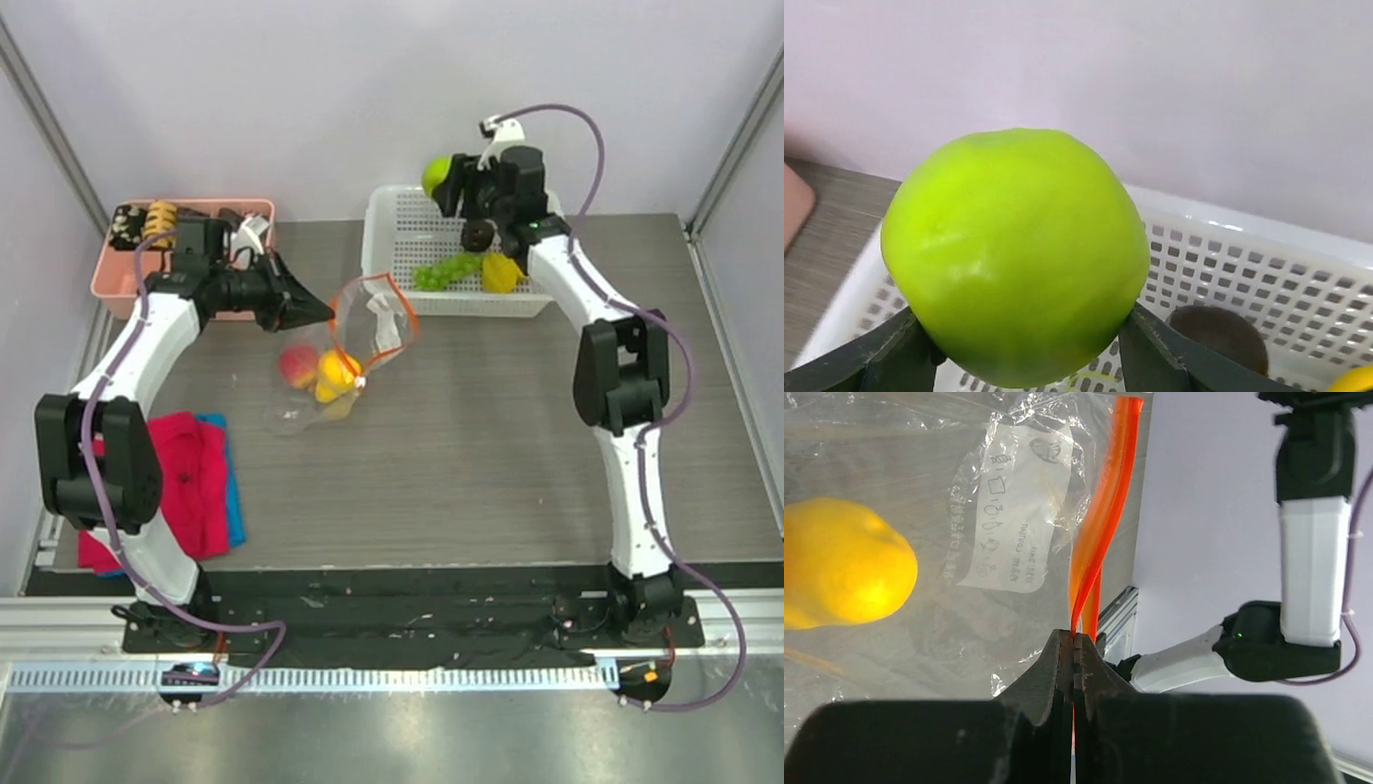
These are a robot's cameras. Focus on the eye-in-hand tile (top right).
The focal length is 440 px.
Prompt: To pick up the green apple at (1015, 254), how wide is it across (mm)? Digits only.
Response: 65

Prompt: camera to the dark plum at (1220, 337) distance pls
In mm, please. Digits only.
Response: 235

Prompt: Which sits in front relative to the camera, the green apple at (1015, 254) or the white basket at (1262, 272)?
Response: green apple

